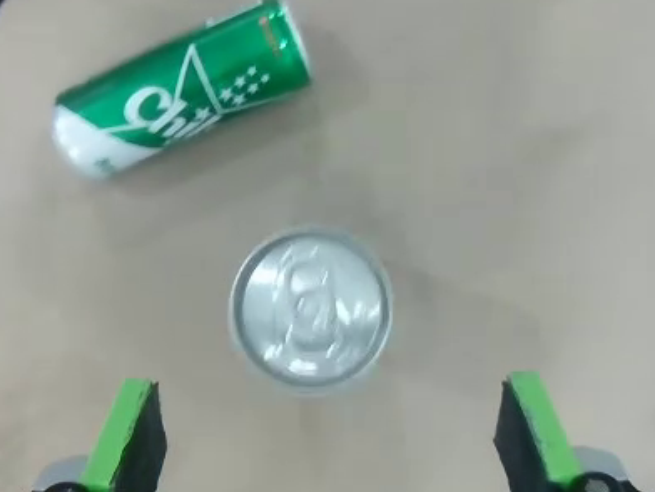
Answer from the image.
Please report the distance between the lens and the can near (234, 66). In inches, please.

I'd say 11.3 in.

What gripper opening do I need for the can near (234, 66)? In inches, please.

Maybe 1.9 in.

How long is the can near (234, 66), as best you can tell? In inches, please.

I'd guess 5.3 in.

